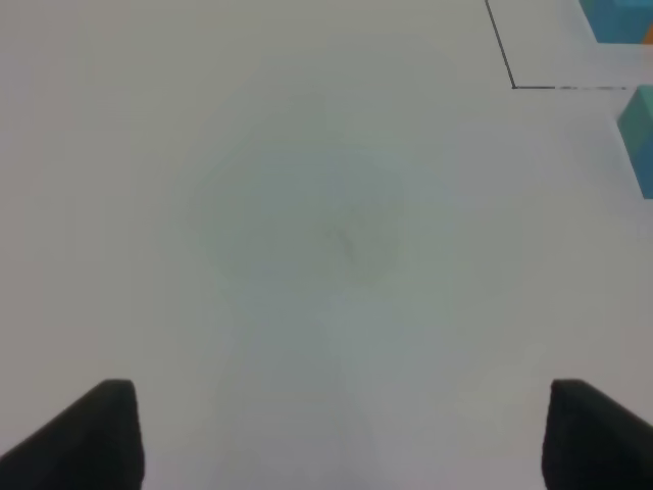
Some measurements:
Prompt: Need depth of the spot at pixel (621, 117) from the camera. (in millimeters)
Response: 500 mm.

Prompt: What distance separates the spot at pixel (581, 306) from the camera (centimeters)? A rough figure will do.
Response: 41 cm.

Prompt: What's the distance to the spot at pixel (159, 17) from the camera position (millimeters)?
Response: 541 mm.

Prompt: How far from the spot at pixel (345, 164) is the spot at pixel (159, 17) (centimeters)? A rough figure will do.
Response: 23 cm.

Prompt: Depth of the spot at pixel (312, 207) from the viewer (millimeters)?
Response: 436 mm.

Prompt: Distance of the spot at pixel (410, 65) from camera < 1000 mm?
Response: Yes.

